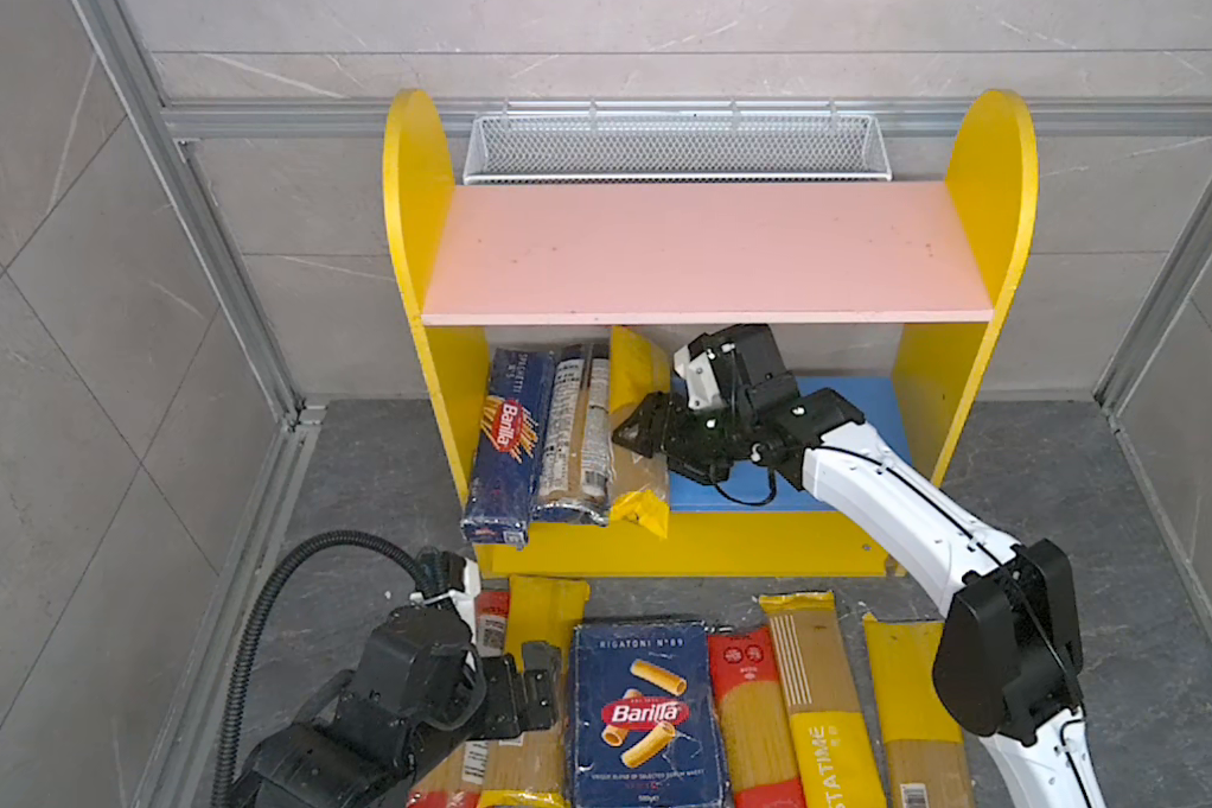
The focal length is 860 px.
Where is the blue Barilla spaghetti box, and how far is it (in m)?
(504, 474), 0.914 m
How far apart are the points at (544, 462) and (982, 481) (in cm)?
59.1
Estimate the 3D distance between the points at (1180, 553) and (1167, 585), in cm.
11.0
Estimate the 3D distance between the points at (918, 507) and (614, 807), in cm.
40.2
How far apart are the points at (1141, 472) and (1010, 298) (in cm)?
63.6
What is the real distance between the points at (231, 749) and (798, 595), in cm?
66.0
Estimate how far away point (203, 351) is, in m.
1.049
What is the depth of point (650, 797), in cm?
81.2
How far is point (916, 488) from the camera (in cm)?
66.1
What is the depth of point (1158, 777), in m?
0.889
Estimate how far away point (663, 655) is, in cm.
91.1
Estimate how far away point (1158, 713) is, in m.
0.937
